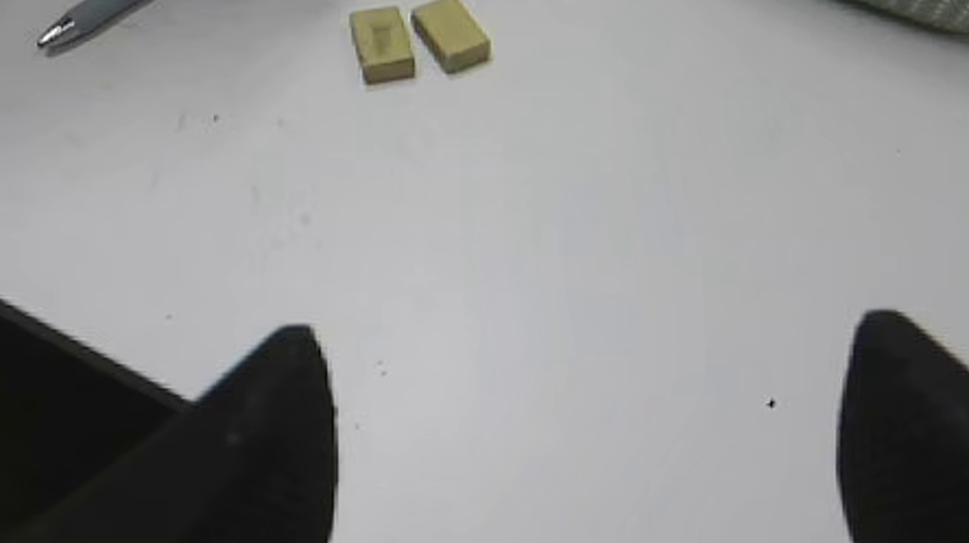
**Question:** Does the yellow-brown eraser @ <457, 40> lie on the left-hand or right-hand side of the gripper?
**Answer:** That's left.

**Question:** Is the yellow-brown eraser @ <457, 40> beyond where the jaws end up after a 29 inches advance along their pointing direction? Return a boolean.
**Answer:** false

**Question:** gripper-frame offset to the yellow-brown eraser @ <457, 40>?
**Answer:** It's 2.0 inches to the left, 2.4 inches down and 13.3 inches forward.

